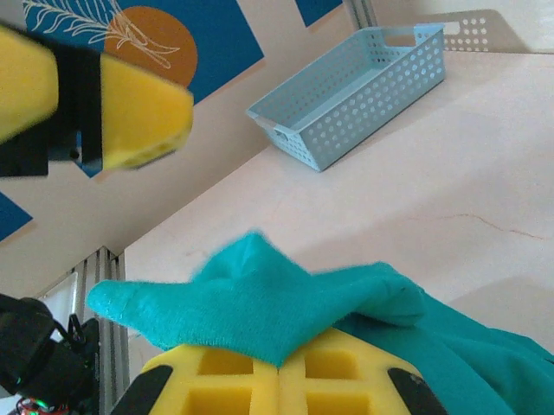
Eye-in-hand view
distance camera point (x=376, y=166)
Use cm. No need to be exact. Answer in a sentence.
=> The depth is 47 cm.
From where this photo was taken, how far away is point (x=179, y=129)? Use cm. No need to be exact. Answer in a sentence.
=> It's about 16 cm away.
Estimate the true distance between point (x=376, y=166) and point (x=535, y=197). Use cm. No need to be exact. Answer in a sentence.
=> I get 19 cm.
